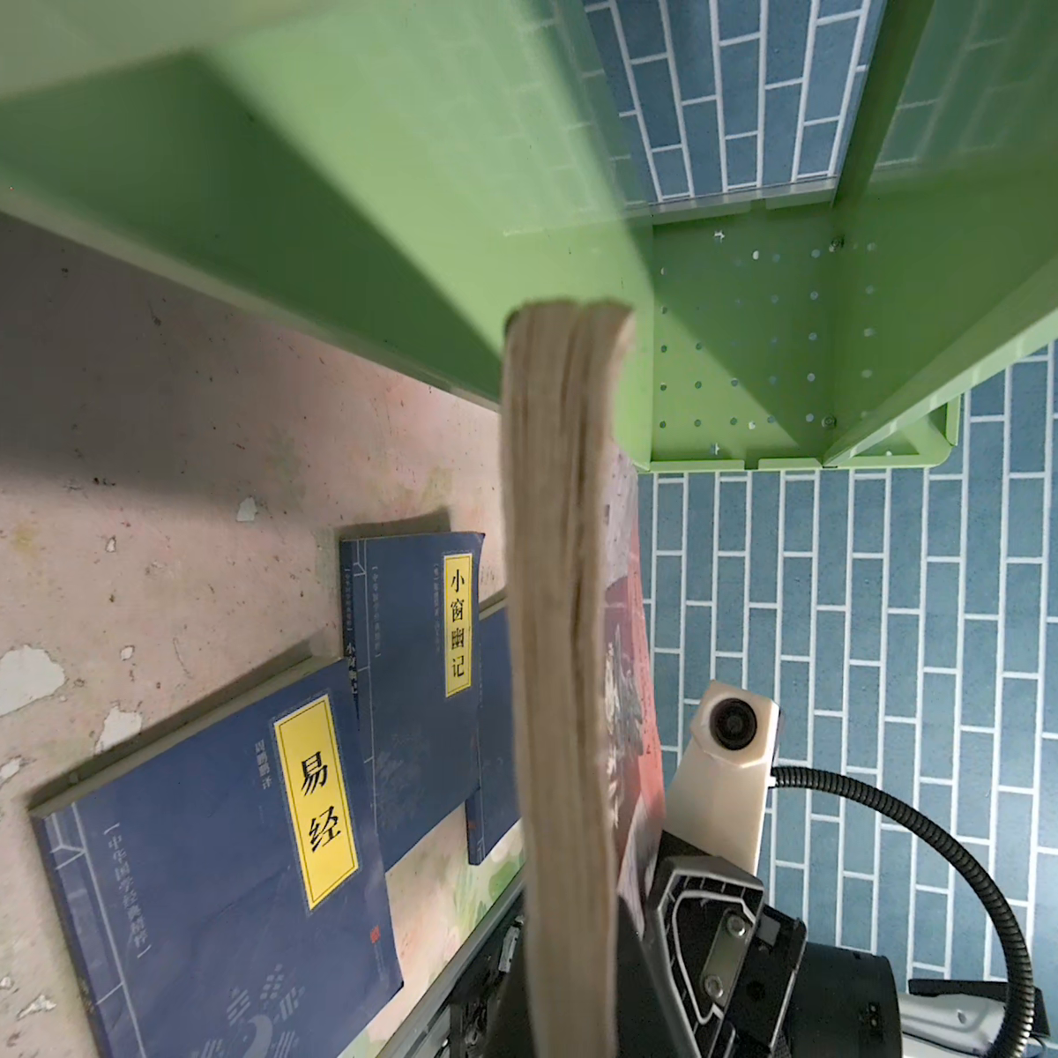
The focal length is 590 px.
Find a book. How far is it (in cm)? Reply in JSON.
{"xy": [211, 850], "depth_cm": 23.3}
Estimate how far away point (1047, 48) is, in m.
0.123
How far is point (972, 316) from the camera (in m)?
0.160
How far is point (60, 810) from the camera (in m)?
0.185
